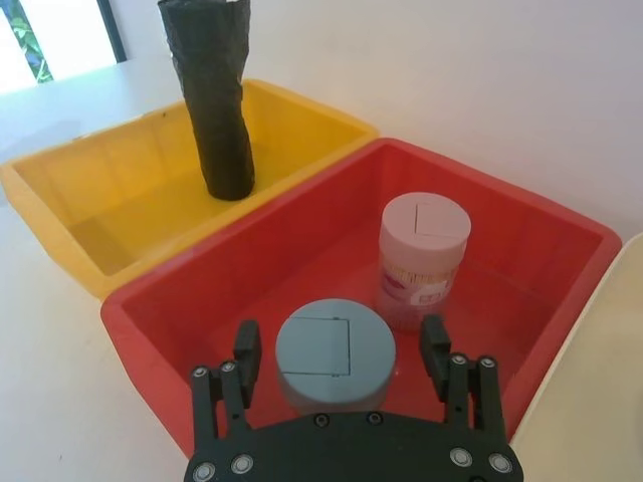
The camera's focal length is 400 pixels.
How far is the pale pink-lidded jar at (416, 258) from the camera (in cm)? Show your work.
True size ≈ 4.6 cm
Edges: (379, 258), (462, 258)
Apparent size = 462 − 379 = 83 px
Distance = focal length × true size ÷ apparent size = 400 × 4.6 ÷ 83 = 22.2 cm
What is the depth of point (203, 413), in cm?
13.2
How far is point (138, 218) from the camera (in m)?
0.35
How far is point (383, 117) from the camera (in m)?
0.39
